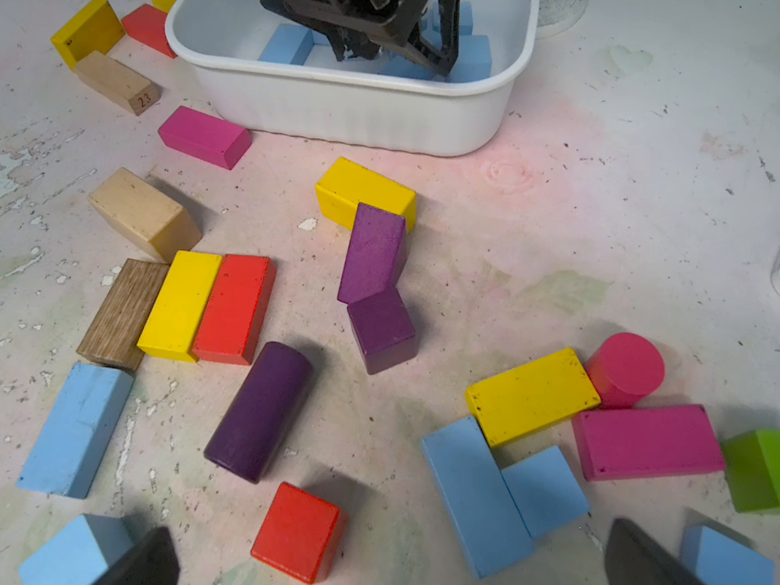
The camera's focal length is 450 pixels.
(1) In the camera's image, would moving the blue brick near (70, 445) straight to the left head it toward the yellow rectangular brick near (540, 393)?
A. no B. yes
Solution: A.
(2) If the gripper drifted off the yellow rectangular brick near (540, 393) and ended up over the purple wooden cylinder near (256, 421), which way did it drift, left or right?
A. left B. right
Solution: A.
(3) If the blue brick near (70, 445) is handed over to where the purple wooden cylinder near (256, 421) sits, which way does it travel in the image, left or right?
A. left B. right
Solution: B.
